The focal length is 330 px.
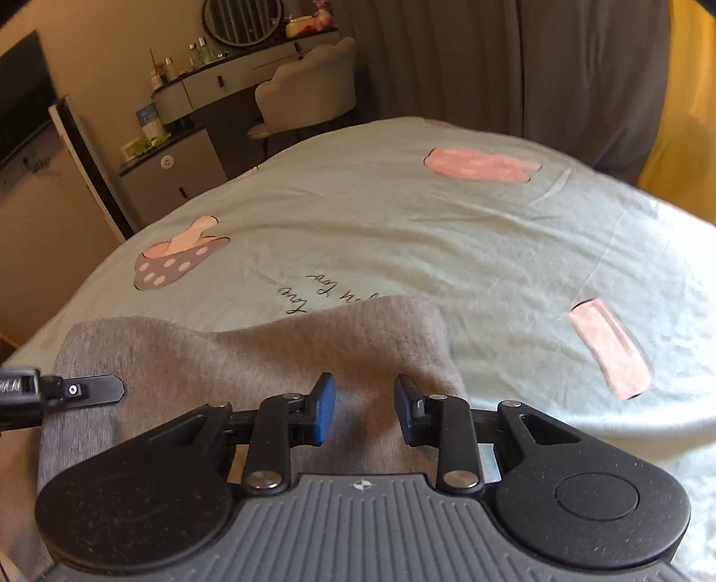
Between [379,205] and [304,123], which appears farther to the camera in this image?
[304,123]

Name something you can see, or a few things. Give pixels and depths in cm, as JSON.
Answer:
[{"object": "pale green sheet", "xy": [403, 233], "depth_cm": 28.9}, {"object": "grey cabinet", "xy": [175, 175], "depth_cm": 114.1}, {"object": "chair", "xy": [309, 99], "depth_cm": 113.5}, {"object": "grey pants", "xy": [224, 354], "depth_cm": 19.7}]

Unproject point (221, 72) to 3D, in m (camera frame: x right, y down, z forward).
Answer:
(-0.589, -0.965, 1.045)

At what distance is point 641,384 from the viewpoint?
147 mm

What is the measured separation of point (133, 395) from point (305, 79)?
1276 mm

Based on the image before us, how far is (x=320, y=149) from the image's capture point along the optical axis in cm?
50.0

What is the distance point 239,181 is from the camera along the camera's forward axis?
1.554 feet

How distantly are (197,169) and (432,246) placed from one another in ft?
4.246

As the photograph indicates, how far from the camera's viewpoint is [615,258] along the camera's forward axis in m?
0.220

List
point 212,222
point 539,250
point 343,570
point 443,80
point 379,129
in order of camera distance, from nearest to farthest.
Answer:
point 343,570 → point 539,250 → point 212,222 → point 379,129 → point 443,80

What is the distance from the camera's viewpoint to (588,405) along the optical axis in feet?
0.493

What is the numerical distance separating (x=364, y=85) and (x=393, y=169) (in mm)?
1411

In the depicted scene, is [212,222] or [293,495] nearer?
[293,495]

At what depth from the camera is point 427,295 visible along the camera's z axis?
0.234 m

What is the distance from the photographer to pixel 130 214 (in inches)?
47.52

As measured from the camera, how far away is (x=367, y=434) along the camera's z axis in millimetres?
141

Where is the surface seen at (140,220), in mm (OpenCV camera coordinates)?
(-951, -365, 1168)

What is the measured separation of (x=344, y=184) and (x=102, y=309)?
342mm
